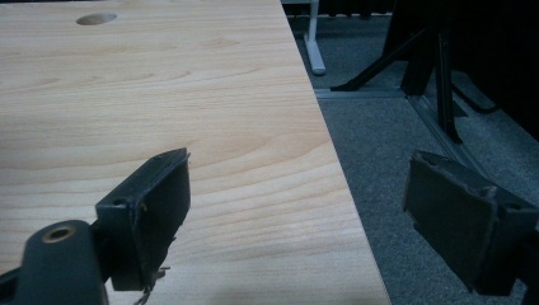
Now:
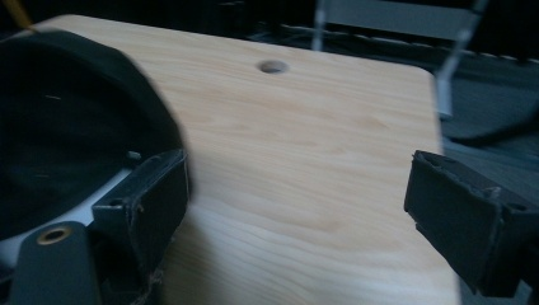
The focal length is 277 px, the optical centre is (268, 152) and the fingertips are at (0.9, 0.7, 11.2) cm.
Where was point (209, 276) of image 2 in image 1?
out of view
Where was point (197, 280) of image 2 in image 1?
out of view
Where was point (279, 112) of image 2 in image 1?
[105, 56]
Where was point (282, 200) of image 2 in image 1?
[113, 140]
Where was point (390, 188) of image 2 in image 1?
[250, 92]
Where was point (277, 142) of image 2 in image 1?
[102, 84]
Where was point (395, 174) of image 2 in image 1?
[253, 78]
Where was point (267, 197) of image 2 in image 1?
[90, 143]
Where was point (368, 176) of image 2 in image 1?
[222, 87]
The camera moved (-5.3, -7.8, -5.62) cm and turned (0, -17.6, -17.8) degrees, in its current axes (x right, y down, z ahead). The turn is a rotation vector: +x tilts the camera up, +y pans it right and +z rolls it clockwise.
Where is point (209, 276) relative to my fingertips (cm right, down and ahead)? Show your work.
Match in image 1: out of view, so can't triangulate
Depth by eye ≈ 21.4 cm
Right of the camera = (x - centre x) × depth / focal length = (209 - 268) × 21.4 / 277 = -4.6 cm
Down from the camera = (y - centre y) × depth / focal length = (276 - 152) × 21.4 / 277 = 9.6 cm
Offset = (right, down, depth) - fingertips = (-4.6, 9.6, 21.4) - (0.9, 0.7, 11.2) = (-5.5, 8.9, 10.2) cm
Would closing now pinch that exact spot? no
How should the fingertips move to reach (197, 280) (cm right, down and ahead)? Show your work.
Match in image 1: out of view, so can't triangulate
Depth by eye ≈ 21.2 cm
Right of the camera = (x - centre x) × depth / focal length = (197 - 268) × 21.2 / 277 = -5.4 cm
Down from the camera = (y - centre y) × depth / focal length = (280 - 152) × 21.2 / 277 = 9.8 cm
Offset = (right, down, depth) - fingertips = (-5.4, 9.8, 21.2) - (0.9, 0.7, 11.2) = (-6.3, 9.1, 10.0) cm
Would closing now pinch that exact spot? no
